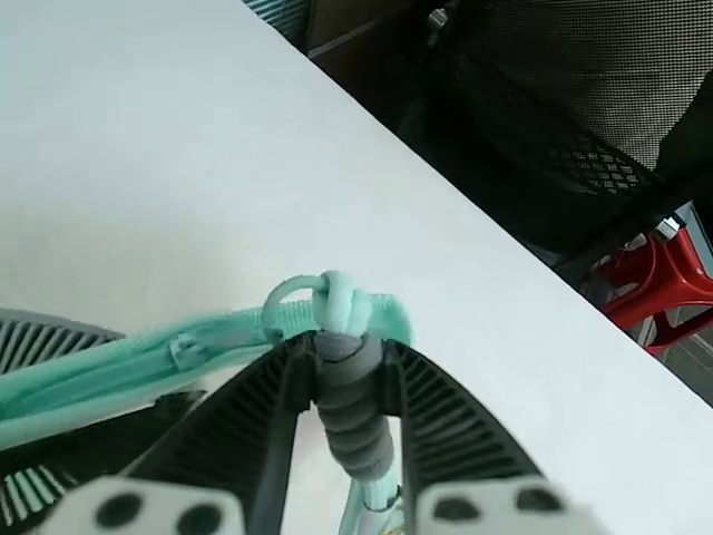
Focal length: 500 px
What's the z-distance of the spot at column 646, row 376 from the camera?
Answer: approx. 495 mm
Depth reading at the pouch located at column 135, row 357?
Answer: approx. 153 mm
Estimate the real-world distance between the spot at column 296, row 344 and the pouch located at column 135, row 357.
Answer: approx. 60 mm
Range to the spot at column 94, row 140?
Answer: approx. 391 mm
